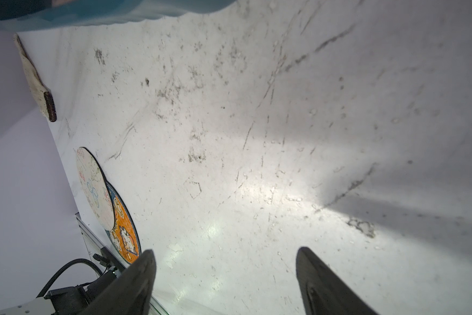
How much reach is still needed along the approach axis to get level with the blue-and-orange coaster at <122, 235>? approx. 19.1 cm
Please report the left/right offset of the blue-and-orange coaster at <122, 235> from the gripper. 20.3 cm left
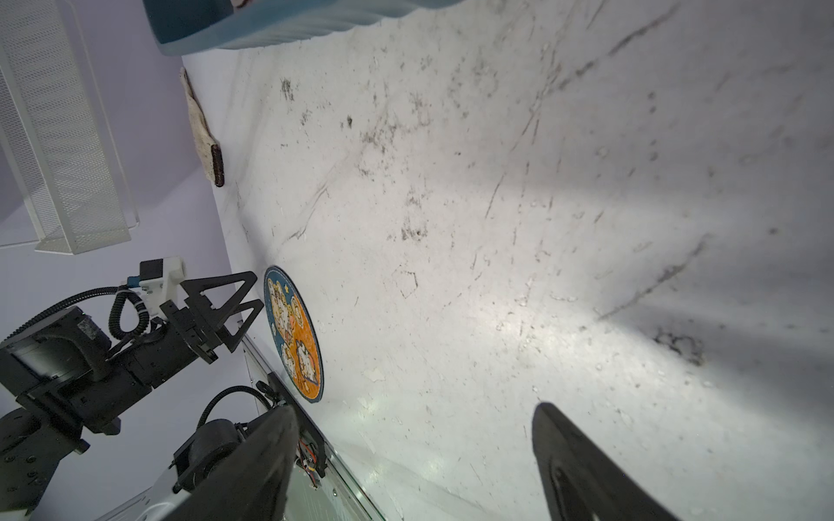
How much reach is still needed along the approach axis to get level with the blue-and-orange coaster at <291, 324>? approx. 24.4 cm
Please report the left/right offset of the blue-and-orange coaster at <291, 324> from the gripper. 16.2 cm left
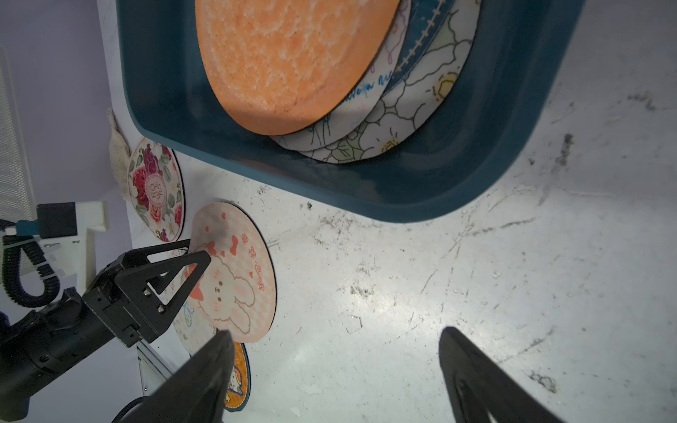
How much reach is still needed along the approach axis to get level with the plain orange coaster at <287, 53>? approx. 14.5 cm
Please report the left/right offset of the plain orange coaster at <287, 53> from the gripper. 3.7 cm left
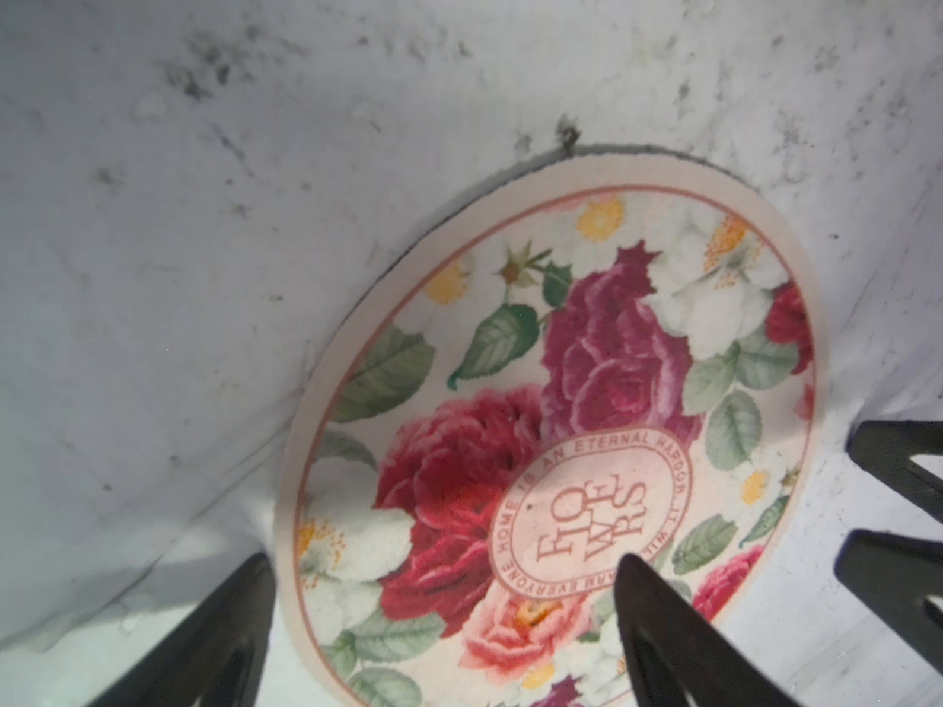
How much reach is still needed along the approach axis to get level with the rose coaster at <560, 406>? approx. 2.6 cm
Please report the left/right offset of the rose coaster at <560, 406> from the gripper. 2.9 cm right
